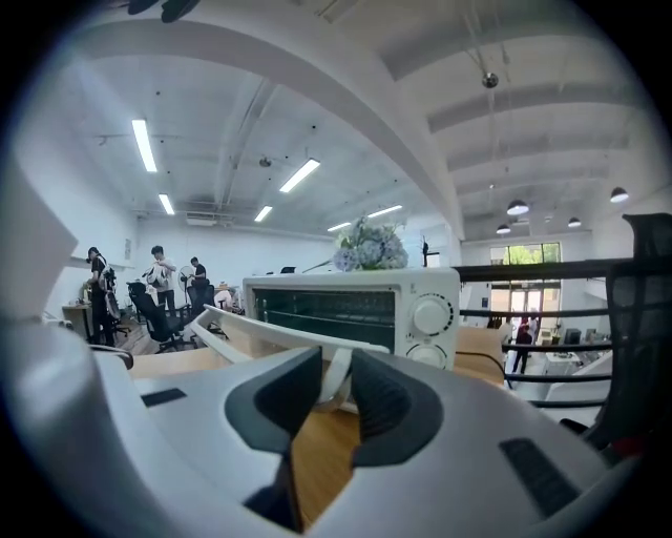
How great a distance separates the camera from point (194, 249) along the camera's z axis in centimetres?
418.9

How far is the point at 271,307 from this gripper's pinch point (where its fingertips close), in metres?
0.26

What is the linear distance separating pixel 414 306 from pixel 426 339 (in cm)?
4.8

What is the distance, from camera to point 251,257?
544.2 cm

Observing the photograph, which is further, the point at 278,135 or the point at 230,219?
the point at 230,219

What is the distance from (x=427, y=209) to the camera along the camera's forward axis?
5254mm

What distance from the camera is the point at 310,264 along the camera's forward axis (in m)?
6.97

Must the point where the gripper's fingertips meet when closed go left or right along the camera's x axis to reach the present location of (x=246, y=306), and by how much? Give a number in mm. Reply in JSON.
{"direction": "left", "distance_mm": 207}

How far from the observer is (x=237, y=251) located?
5137mm

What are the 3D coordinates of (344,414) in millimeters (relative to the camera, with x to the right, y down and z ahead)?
(14, 280, 245)

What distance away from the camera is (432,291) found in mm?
173

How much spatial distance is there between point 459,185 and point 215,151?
6.88 m

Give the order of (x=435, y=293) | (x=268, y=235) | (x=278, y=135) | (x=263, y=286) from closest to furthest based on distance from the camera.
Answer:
(x=435, y=293)
(x=263, y=286)
(x=278, y=135)
(x=268, y=235)

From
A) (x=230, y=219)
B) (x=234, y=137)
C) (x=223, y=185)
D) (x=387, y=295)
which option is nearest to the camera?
(x=387, y=295)

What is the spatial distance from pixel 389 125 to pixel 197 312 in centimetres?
375.4

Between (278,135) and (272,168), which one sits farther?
(272,168)

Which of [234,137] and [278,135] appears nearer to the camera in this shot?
[234,137]

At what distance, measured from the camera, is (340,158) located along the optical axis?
11.204ft

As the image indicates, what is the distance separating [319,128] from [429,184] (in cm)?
231.3

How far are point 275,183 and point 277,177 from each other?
0.33m

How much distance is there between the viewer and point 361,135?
268.5 centimetres

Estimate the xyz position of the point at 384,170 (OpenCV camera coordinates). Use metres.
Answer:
(1.344, -2.849, 4.012)

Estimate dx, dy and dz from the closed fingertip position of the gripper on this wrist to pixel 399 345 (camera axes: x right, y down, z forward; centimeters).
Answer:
(8.8, 4.5, 8.2)

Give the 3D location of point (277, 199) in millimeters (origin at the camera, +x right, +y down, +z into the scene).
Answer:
(-2122, -2509, 5126)

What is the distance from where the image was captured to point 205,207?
158.43 inches

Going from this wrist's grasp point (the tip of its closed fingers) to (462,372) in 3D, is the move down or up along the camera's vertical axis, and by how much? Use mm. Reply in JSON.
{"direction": "down", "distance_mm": 217}

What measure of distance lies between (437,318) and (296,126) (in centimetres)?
358.7
